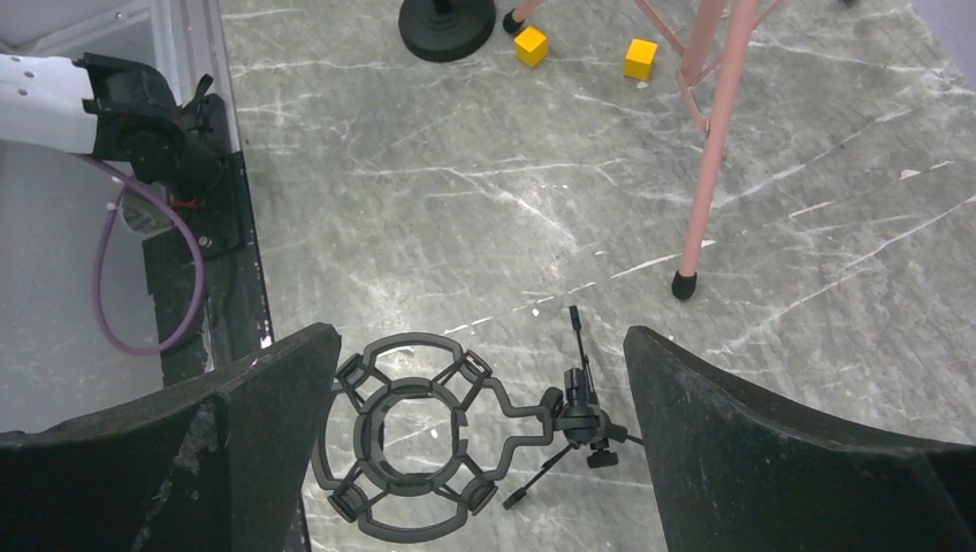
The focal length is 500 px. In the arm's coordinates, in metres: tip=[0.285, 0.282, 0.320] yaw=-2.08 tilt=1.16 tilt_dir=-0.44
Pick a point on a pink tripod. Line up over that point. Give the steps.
Pink tripod: pixel (693, 52)
Where the gripper would land: (544, 393)
Offset right in the picture ≈ 0.140 m
Offset up in the picture ≈ 0.281 m
Picture right, in the arm's axes = (cos(yaw), sin(yaw)) = (cos(-2.08), sin(-2.08)) = (-0.487, -0.873)
Picture up, in the arm's axes = (-sin(yaw), cos(yaw)) = (0.873, -0.487)
Move = offset right × picture right + offset up × picture up = 0.140 × (-0.487, -0.873) + 0.281 × (0.873, -0.487) = (0.177, -0.259) m
Target = tip + move = (0.285, 0.282) + (0.177, -0.259) = (0.462, 0.023) m
Distance to move = √(0.177² + (-0.259)²) = 0.314 m
Lined up already (within 0.02 m)? 0.314 ≥ 0.02, so no
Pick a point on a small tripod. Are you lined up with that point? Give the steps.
Small tripod: pixel (587, 428)
Where the gripper would land: (544, 393)
Offset right in the picture ≈ 0.033 m
Offset up in the picture ≈ -0.027 m
Picture right, in the arm's axes = (cos(yaw), sin(yaw)) = (cos(-2.08), sin(-2.08)) = (-0.487, -0.873)
Picture up, in the arm's axes = (-sin(yaw), cos(yaw)) = (0.873, -0.487)
Move = offset right × picture right + offset up × picture up = 0.033 × (-0.487, -0.873) + (-0.027) × (0.873, -0.487) = (-0.040, -0.016) m
Target = tip + move = (0.285, 0.282) + (-0.040, -0.016) = (0.245, 0.266) m
Distance to move = √((-0.040)² + (-0.016)²) = 0.043 m
Lined up (within 0.02 m)? 0.043 ≥ 0.02, so no
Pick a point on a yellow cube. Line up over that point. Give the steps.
Yellow cube: pixel (641, 51)
Where the gripper would land: (544, 393)
Offset right in the picture ≈ 0.105 m
Offset up in the picture ≈ 0.325 m
Picture right, in the arm's axes = (cos(yaw), sin(yaw)) = (cos(-2.08), sin(-2.08)) = (-0.487, -0.873)
Picture up, in the arm's axes = (-sin(yaw), cos(yaw)) = (0.873, -0.487)
Move = offset right × picture right + offset up × picture up = 0.105 × (-0.487, -0.873) + 0.325 × (0.873, -0.487) = (0.233, -0.250) m
Target = tip + move = (0.285, 0.282) + (0.233, -0.250) = (0.518, 0.032) m
Distance to move = √(0.233² + (-0.250)²) = 0.342 m
Lined up already (within 0.02 m)? 0.342 ≥ 0.02, so no
